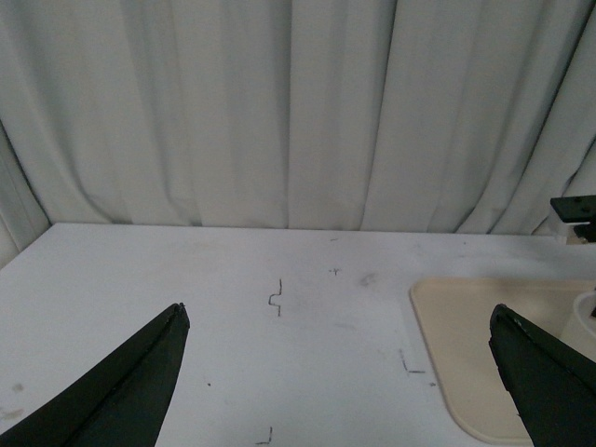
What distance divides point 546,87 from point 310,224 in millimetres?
372

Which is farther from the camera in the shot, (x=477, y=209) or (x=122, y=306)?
(x=477, y=209)

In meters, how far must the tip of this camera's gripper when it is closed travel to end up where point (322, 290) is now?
0.397

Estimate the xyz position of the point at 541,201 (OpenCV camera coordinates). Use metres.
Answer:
(0.378, -0.042, 0.572)

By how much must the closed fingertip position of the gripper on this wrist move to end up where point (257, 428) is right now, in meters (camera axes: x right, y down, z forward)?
(-0.045, 0.157, 0.228)

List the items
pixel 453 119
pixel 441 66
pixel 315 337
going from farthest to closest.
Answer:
pixel 453 119 → pixel 441 66 → pixel 315 337

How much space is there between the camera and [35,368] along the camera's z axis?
0.381 meters

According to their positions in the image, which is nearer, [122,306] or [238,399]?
[238,399]

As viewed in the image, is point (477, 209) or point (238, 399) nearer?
point (238, 399)

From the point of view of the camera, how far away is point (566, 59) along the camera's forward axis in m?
0.456

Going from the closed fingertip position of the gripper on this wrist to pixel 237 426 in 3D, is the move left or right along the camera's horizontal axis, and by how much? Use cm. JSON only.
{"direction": "left", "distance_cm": 6.3}

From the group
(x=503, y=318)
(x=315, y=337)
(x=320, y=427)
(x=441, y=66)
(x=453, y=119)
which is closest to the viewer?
(x=503, y=318)

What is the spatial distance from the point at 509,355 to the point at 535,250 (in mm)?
592

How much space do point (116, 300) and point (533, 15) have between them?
2.008 ft

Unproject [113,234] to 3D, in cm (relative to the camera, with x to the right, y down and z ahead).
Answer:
(-30.1, 0.9, 60.2)

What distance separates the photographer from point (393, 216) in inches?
23.43

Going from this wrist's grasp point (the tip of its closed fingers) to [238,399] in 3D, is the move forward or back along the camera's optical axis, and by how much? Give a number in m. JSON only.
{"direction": "forward", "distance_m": 0.253}

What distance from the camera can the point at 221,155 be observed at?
53.2 centimetres

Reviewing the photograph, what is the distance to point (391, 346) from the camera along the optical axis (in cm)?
41.2

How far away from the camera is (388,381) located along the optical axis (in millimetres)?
374

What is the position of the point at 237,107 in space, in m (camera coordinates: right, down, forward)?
(-0.080, -0.160, 0.489)

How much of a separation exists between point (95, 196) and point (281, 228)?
0.301 meters

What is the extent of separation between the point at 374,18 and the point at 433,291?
0.346 meters

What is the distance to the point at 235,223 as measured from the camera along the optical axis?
61.3cm

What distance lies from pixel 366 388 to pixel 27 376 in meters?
0.342

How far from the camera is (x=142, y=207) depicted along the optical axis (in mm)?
591

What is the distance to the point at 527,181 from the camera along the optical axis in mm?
548
